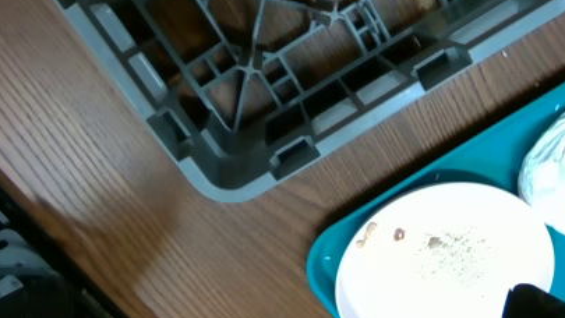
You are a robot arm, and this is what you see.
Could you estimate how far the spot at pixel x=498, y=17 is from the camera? ~25.0 cm
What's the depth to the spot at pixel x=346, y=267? ~38.9 cm
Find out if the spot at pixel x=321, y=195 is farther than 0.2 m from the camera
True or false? true
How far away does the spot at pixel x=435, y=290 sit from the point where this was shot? ~40.4 cm
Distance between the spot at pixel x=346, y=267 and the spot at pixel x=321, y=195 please ~6.7 cm
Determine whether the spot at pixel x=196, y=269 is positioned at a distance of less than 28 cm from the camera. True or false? false
